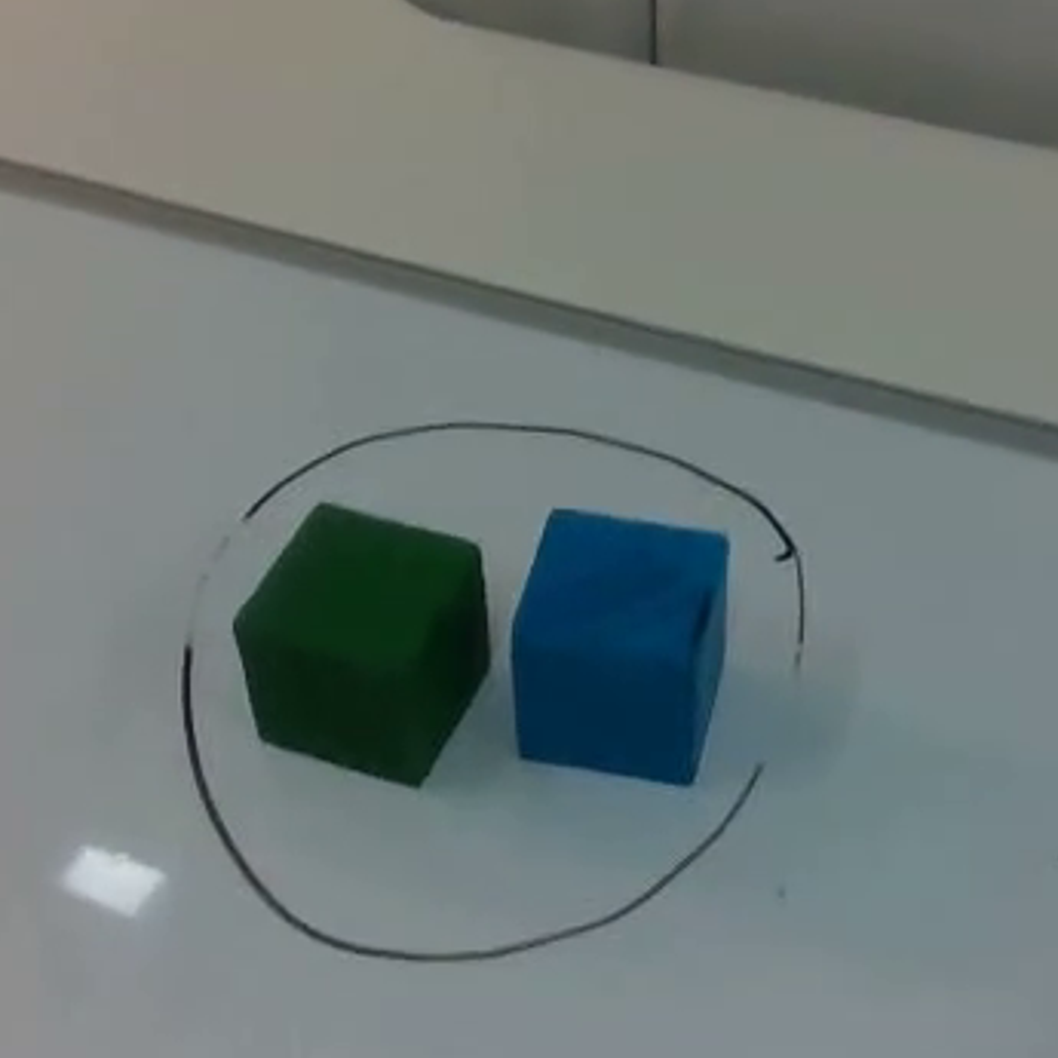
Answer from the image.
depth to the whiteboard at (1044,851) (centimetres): 48.5
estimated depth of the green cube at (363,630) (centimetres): 47.0
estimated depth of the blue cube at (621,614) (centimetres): 46.6
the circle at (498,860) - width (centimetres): 17.0
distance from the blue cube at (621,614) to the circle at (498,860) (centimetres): 7.3
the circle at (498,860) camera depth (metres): 0.483
